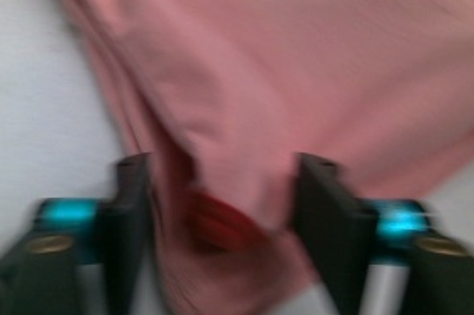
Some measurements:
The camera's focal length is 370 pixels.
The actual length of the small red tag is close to twenty-two millimetres.
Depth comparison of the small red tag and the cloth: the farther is the cloth.
